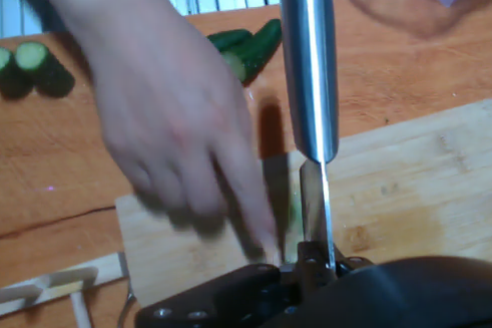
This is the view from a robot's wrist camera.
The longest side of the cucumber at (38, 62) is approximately 5.6 cm.
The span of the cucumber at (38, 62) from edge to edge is 2.6 cm.
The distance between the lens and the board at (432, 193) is 36.5 cm.
